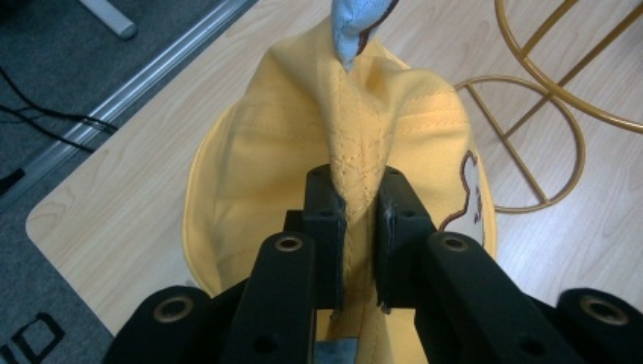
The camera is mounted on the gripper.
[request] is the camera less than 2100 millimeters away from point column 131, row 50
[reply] Yes.
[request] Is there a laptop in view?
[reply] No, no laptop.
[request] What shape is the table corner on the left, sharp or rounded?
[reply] The table corner is rounded.
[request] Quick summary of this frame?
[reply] A black two-finger gripper is pinching a yellow fabric item above a light wood tabletop, with a tan wire frame at the right and dark carpet at the left.
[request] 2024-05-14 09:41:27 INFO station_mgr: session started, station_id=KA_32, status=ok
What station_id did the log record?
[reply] The log recorded station_id KA_32.
